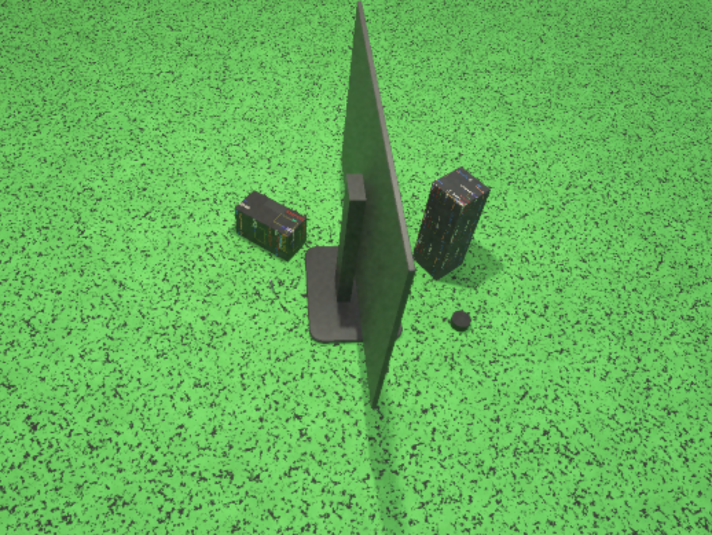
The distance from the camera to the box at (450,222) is 40.7 in.
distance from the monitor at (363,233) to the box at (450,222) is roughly 7.5 in
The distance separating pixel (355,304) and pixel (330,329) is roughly 2.8 in.
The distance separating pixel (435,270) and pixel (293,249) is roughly 10.9 in.
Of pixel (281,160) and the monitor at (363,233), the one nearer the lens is the monitor at (363,233).
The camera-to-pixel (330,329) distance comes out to 41.4 in.
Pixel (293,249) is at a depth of 44.8 in.
